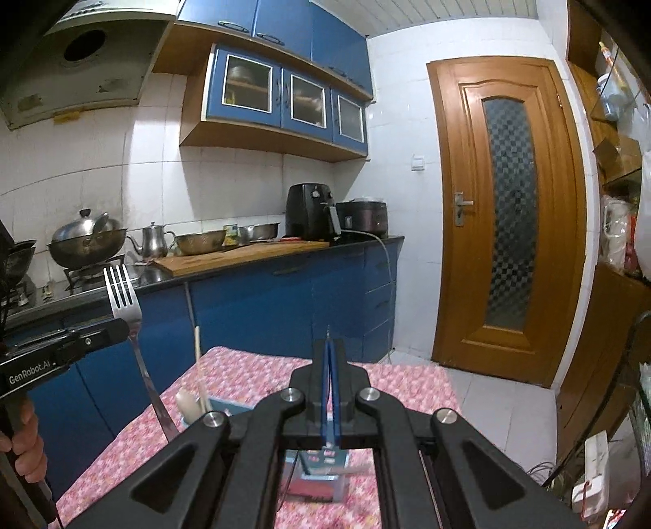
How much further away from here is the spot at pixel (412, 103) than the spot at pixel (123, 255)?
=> 55.8cm.
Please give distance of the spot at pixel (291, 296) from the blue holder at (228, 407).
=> 65.1cm.
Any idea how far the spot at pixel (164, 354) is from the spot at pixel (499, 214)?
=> 155.5cm.
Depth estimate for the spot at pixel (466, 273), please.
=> 123.6cm.
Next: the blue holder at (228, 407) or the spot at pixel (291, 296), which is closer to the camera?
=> The blue holder at (228, 407).
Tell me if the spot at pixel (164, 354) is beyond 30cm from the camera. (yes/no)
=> Yes.
